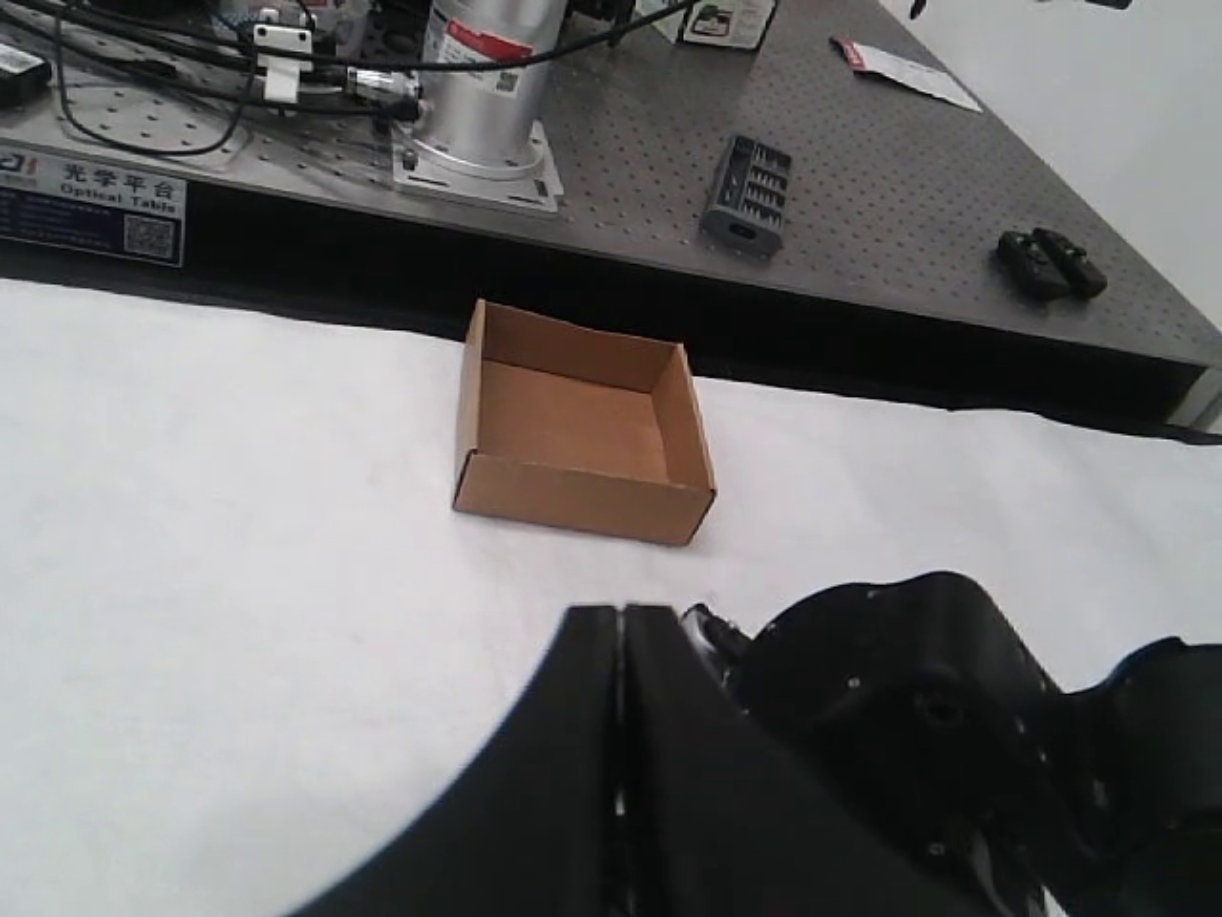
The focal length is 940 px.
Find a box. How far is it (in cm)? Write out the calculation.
Pixel: (577, 426)
Edge pixels: (458, 404), (707, 446)
Size in pixels = √((707 − 458)² + (446 − 404)²) = 253 px
Physical size ≈ 15.9 cm
Distance = focal length × physical size / size in pixels = 940 × 15.9 / 253 = 59.1 cm
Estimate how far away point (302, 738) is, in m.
0.431
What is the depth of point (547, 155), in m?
0.791
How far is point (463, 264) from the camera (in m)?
0.706
